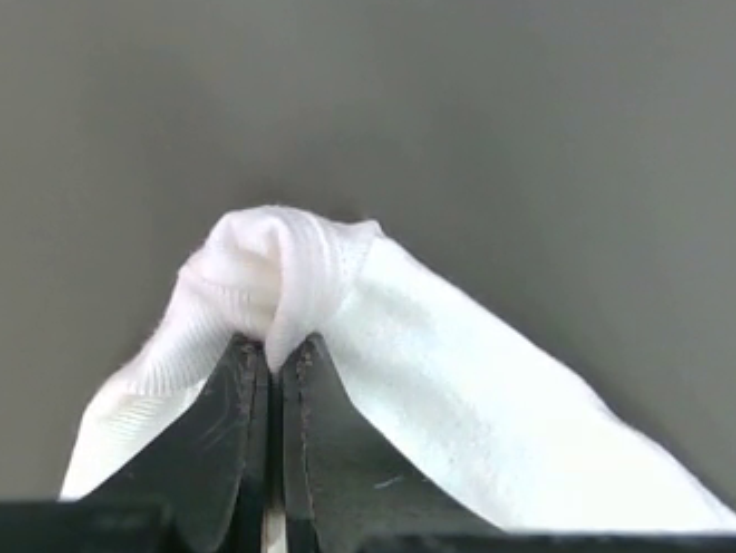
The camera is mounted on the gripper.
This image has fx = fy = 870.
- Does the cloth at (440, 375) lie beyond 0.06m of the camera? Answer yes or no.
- Yes.
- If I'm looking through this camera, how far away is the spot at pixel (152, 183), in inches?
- The camera is 6.0in from the spot at pixel (152, 183).
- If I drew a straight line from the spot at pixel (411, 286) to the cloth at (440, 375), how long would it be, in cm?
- Around 1.5cm.
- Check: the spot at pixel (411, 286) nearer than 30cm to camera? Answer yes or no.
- Yes.
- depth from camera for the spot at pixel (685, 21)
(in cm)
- The spot at pixel (685, 21) sits about 14.0cm away.
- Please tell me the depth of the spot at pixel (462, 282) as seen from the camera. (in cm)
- Approximately 14.7cm.
